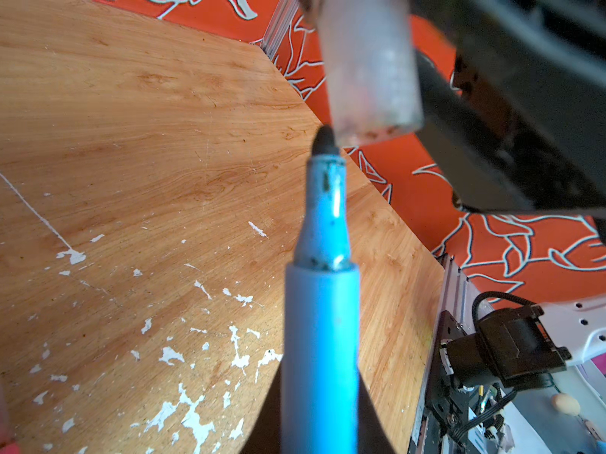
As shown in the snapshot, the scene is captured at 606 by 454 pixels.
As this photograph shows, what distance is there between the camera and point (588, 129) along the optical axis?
41 mm

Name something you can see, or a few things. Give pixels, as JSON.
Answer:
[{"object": "clear cap", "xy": [371, 71]}]

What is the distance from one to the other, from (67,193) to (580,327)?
54.6cm

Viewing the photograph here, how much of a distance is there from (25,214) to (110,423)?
16.2 cm

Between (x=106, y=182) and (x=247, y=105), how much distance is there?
11.50 inches

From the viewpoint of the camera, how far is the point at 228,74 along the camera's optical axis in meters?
0.499

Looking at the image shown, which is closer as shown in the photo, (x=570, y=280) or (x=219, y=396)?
(x=219, y=396)

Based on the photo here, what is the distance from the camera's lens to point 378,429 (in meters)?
0.070

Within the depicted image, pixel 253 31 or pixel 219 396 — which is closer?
pixel 219 396

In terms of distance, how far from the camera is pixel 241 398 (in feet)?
0.737

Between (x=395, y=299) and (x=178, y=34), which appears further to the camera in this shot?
(x=178, y=34)

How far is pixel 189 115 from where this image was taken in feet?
1.225

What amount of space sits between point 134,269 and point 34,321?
0.212 feet

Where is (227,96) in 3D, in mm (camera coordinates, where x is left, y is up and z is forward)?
(134, 220, 456)

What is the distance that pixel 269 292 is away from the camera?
0.966ft

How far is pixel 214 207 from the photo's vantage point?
0.314 m

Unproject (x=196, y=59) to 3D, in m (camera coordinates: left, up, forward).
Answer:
(0.192, 0.283, 0.459)

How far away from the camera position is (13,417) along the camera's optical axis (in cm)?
15.7
